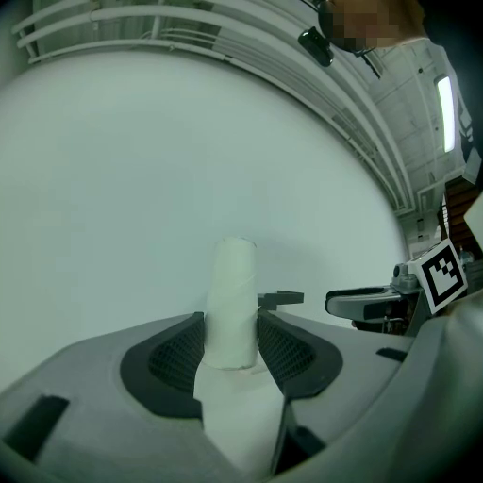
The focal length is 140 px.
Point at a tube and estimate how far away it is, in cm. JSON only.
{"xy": [230, 305], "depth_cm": 9.7}
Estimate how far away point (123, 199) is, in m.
0.271
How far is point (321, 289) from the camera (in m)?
0.422
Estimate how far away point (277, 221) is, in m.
0.420
